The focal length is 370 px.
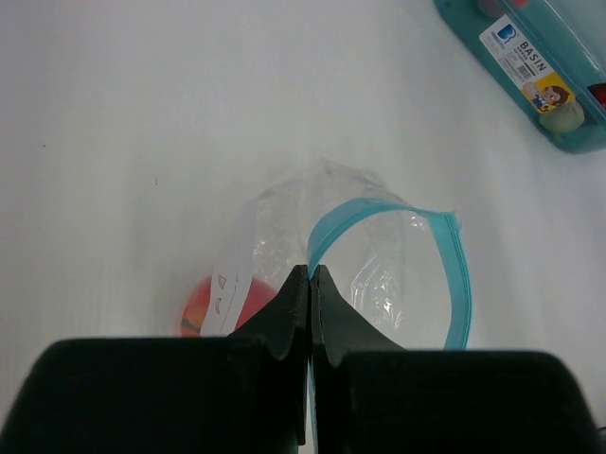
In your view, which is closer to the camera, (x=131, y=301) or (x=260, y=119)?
(x=131, y=301)

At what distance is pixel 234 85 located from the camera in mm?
349

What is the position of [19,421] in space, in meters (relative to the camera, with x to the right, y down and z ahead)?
(-0.024, 0.016, 0.031)

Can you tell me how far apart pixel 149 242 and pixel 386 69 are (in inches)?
12.33

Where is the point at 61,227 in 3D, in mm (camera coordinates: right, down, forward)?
(-185, 0, 275)

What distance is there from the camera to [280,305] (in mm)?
100

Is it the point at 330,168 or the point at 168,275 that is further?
the point at 330,168

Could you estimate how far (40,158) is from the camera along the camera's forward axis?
0.921 ft

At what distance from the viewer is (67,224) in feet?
0.91

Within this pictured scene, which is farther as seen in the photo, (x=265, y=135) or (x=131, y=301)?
(x=265, y=135)

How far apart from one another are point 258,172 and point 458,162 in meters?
0.23

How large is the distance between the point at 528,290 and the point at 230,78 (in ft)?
1.28

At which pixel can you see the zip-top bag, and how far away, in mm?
(379, 255), 354 mm

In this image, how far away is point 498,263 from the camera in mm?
407

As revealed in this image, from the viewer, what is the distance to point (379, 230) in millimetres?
356

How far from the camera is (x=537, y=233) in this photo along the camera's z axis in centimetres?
43.7

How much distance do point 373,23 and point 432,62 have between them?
0.278ft

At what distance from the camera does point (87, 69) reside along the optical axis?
30.7 centimetres
